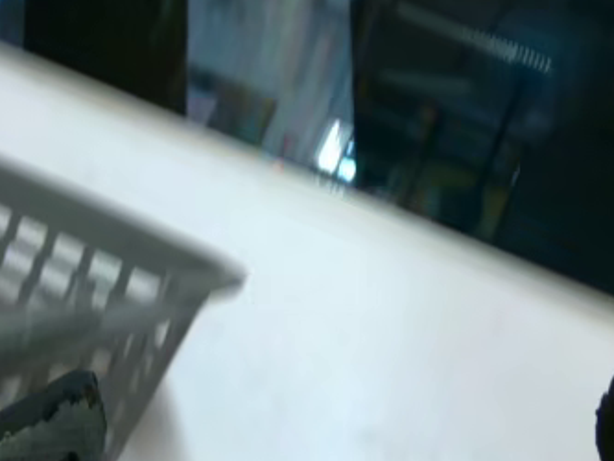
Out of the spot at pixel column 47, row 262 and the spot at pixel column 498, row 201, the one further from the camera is the spot at pixel column 498, row 201.
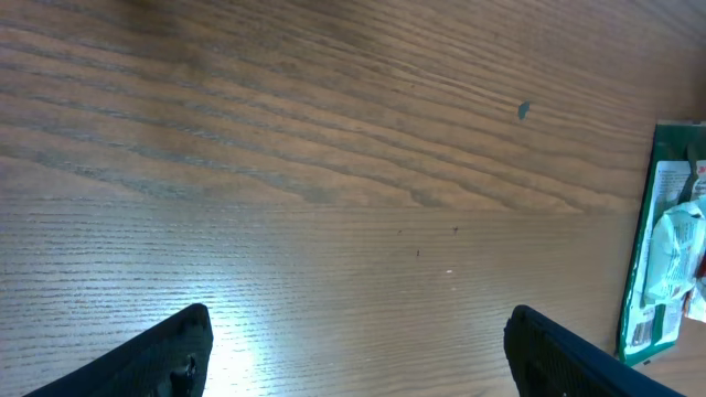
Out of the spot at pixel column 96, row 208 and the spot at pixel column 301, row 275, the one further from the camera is the spot at pixel column 301, row 275.
